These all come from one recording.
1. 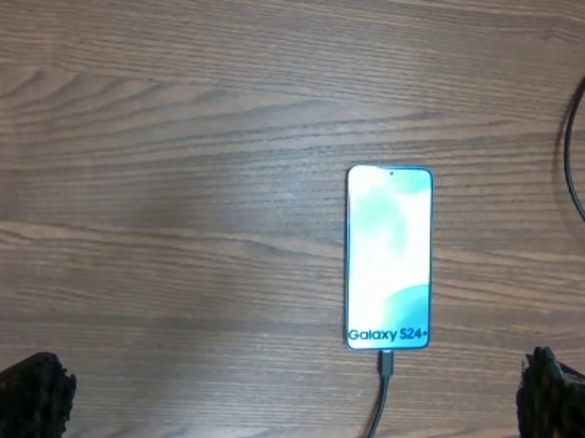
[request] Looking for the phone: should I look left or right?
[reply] right
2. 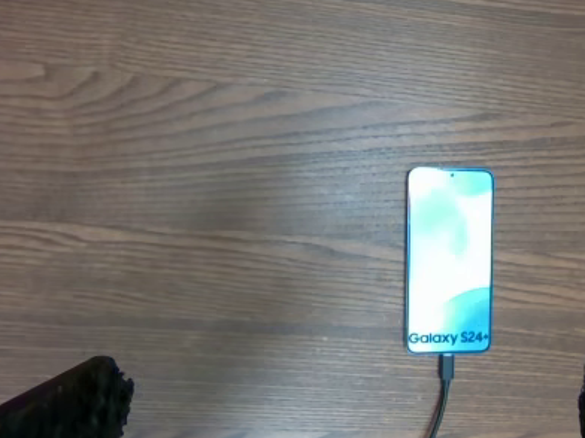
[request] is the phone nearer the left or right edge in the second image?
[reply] right
